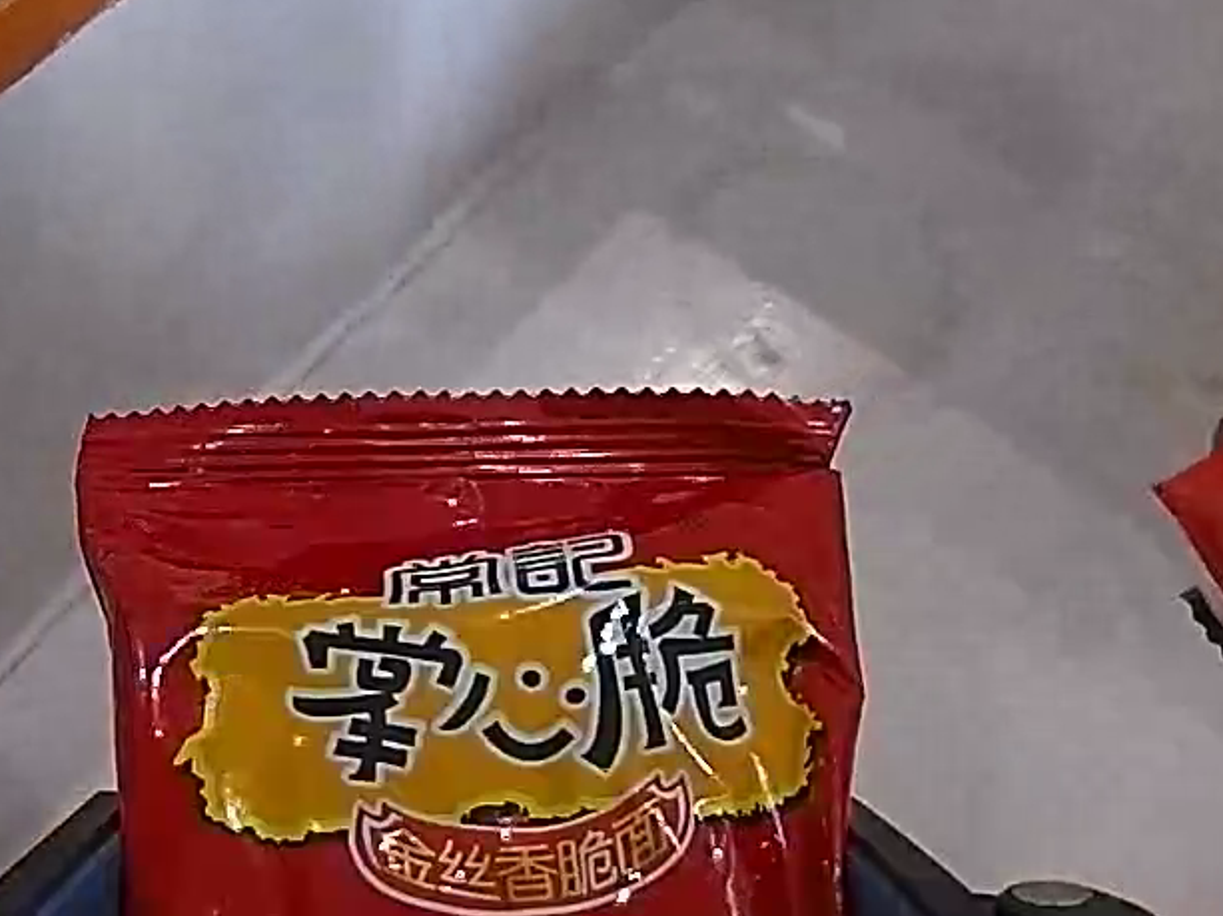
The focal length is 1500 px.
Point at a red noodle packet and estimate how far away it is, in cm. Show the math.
Position in the image: (477, 841)
Edges: (127, 854), (846, 791)
Span in the image = sqrt((846 - 127)^2 + (854 - 791)^2) = 722 px
True span: about 6.7 cm
Depth = focal length * true span / span in the image = 1500 * 6.7 / 722 = 13.9 cm
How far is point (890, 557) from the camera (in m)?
0.248
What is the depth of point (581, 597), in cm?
14.6
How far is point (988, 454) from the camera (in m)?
0.256
